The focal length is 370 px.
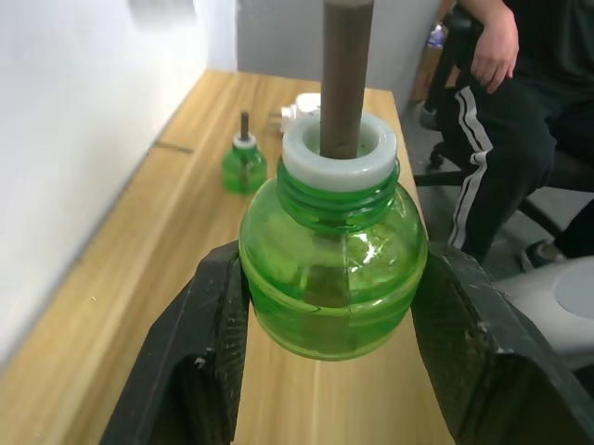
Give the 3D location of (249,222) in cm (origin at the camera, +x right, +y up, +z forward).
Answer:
(-0.9, -0.1, 8.0)

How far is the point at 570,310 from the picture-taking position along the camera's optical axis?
28.1 centimetres

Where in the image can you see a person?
(520, 139)

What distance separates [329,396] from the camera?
0.23m

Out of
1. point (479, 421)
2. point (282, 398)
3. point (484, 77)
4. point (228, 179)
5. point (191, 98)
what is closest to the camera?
point (479, 421)

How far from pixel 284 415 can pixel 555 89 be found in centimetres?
99.1

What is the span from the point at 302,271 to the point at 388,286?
18 mm

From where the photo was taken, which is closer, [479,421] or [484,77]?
[479,421]

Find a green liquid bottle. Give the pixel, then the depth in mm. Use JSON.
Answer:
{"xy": [333, 279], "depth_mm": 71}

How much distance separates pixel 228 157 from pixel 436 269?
280mm

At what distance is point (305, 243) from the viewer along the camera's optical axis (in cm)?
7.1

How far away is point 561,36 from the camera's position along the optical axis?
82.4 centimetres

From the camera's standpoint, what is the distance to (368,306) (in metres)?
0.07

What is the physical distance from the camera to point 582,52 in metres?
0.83

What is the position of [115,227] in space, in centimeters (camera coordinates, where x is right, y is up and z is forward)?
(-15.4, -0.7, 31.9)

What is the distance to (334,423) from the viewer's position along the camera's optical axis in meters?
0.22

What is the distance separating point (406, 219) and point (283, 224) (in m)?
0.03

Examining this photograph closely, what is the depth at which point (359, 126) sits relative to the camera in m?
0.07

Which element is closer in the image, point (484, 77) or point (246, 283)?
point (246, 283)
